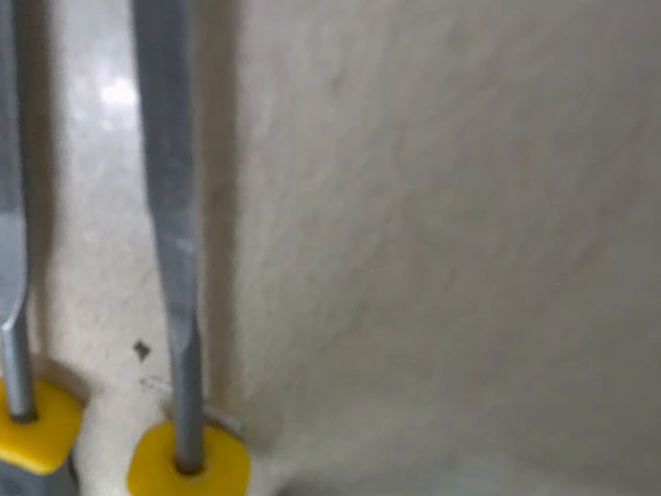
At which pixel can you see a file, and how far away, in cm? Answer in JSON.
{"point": [189, 476], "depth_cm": 7.5}
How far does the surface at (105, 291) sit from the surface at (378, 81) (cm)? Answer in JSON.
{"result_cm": 4.1}
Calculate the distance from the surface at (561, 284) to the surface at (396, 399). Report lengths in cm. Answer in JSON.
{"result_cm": 2.3}
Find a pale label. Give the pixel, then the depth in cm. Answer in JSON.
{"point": null, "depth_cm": null}
